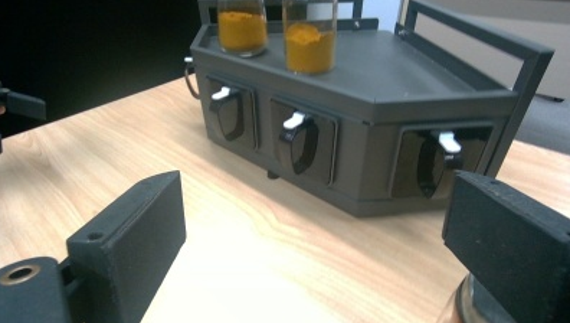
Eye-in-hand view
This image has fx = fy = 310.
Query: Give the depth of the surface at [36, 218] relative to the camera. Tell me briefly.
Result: From the viewpoint of this photo, the surface at [36, 218] is 0.342 meters away.
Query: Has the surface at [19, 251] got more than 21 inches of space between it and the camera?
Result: no
